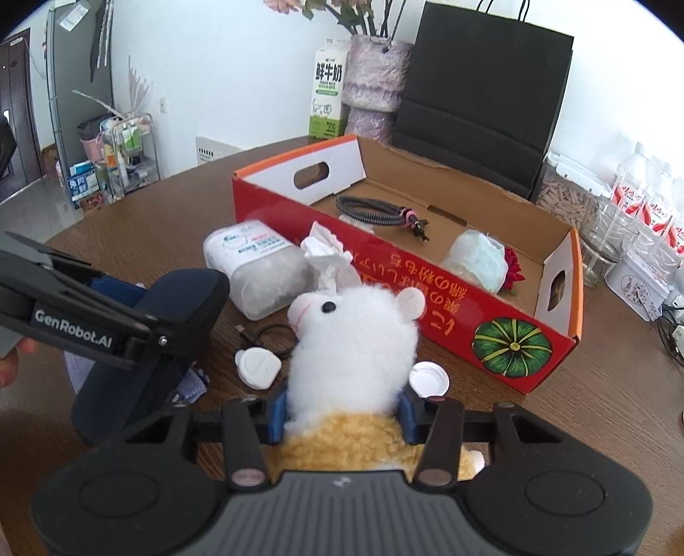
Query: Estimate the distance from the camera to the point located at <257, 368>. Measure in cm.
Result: 20.4 centimeters.
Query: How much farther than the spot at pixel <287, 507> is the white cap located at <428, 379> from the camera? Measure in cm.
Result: by 16.9 centimeters
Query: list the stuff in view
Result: A plush toy, two grippers, an open red cardboard box with a coiled cable in it, a plastic container, white round lids, a black paper bag, a vase of flowers, a milk carton, clear jars, bottles and a storage cart.
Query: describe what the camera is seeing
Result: A gripper is around a fluffy white and tan plush toy on a dark wooden table, with an open red box, a plastic container and other clutter behind it, and another gripper reaching in from the left.
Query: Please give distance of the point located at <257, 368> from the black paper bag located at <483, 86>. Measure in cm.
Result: Around 48.8 centimeters.
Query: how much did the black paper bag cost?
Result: Can't tell the bag's price from a photo.
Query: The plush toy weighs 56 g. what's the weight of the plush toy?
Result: The plush toy weighs 56 g.
